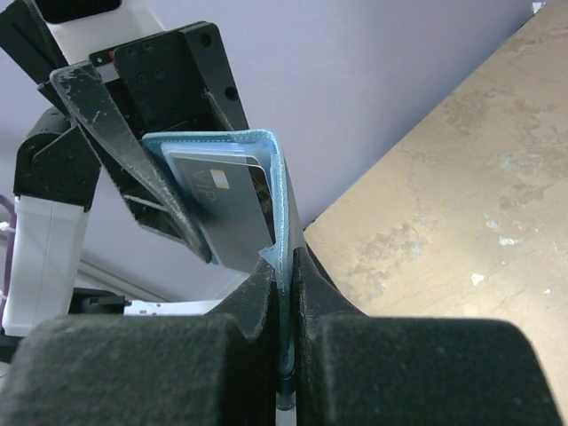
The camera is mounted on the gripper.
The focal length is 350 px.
Which is closest to the camera between pixel 187,374 and pixel 168,161?
a: pixel 187,374
b: pixel 168,161
a
Which is closest to the camera between pixel 84,145 and pixel 405,201?
a: pixel 405,201
b: pixel 84,145
b
Which is closest to the camera between pixel 374,97 and pixel 60,28?
a: pixel 374,97
b: pixel 60,28
b
Looking at this photo, what's the depth of pixel 188,69?
a: 0.33 m
b: 0.20 m
c: 0.88 m
d: 0.54 m
b
distance from pixel 60,28 to pixel 187,374?
a: 0.47 m
b: 0.22 m
b
Can you estimate how far pixel 84,145 is from pixel 374,97?
a: 0.58 m
b: 1.19 m
c: 0.14 m
d: 0.28 m
a
